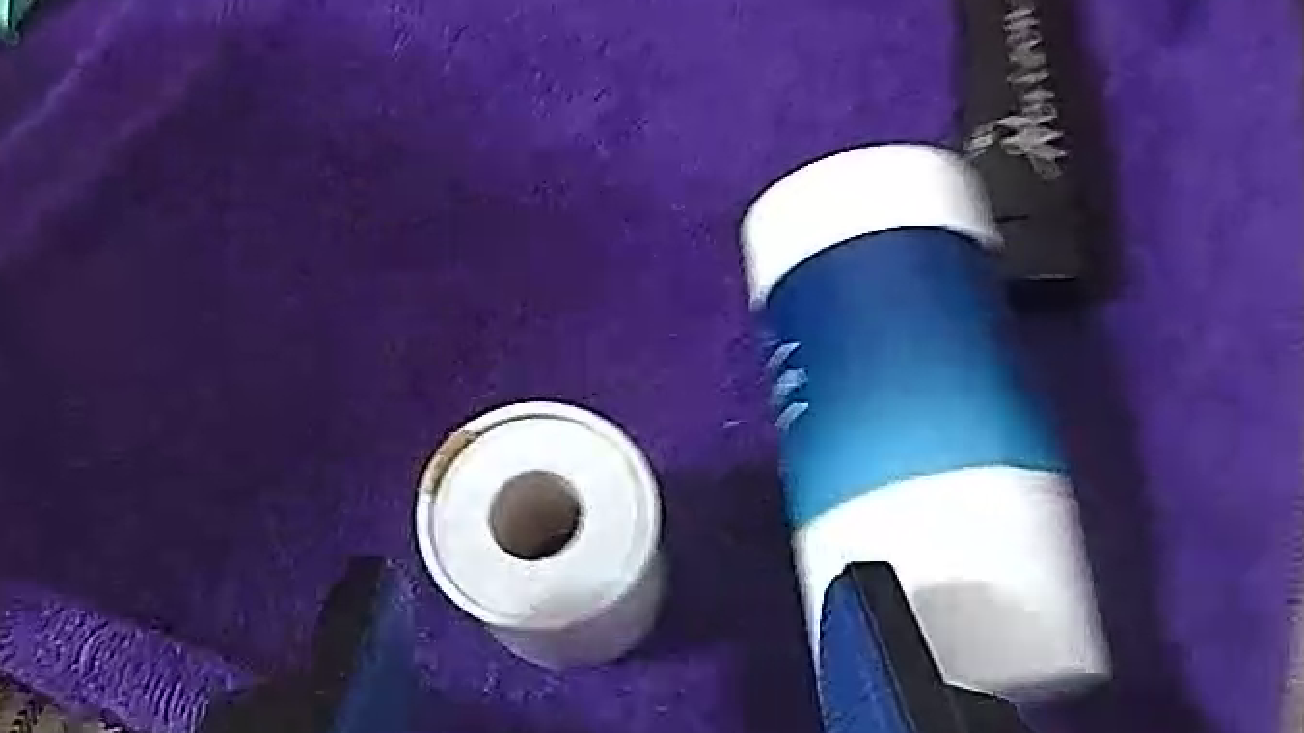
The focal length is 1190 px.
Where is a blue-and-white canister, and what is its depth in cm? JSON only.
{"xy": [919, 442], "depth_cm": 13.9}
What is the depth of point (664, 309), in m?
0.191
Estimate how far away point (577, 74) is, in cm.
21.7
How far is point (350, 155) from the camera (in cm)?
21.3
